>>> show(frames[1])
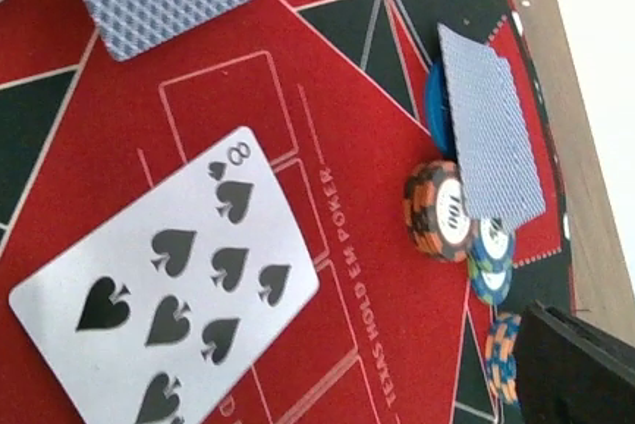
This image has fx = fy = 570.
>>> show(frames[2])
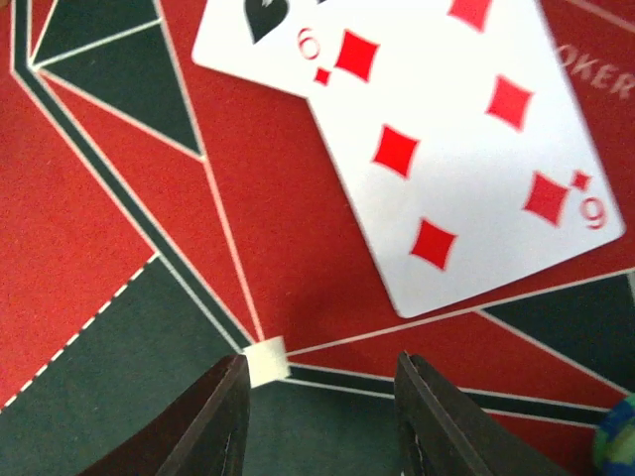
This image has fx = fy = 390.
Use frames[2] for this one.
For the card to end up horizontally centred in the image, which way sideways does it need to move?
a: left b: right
a
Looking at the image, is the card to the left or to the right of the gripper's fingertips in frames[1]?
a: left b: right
a
